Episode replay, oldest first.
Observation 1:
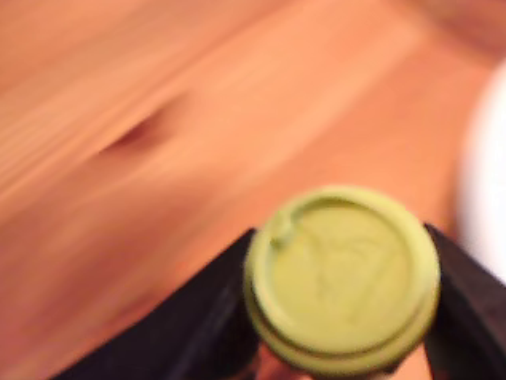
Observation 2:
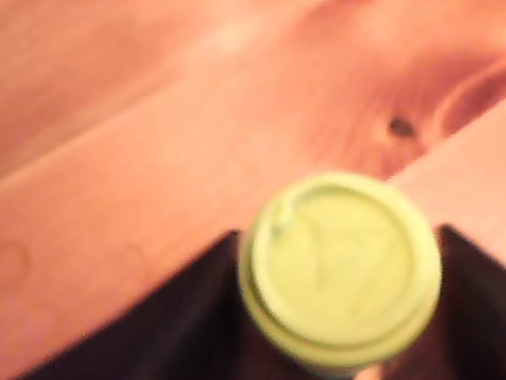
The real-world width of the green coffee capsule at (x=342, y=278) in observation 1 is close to 30mm.
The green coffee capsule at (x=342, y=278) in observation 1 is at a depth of 109mm.
